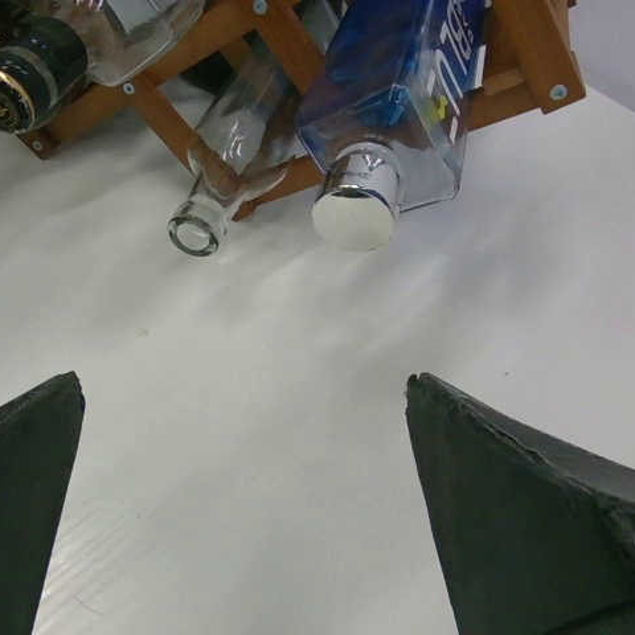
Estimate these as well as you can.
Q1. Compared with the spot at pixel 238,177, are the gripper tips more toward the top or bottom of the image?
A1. bottom

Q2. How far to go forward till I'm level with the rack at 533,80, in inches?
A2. 7.5 inches

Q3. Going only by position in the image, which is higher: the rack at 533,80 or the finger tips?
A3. the rack at 533,80

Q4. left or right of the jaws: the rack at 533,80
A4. right

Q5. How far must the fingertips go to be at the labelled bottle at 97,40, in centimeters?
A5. 20.1 centimeters

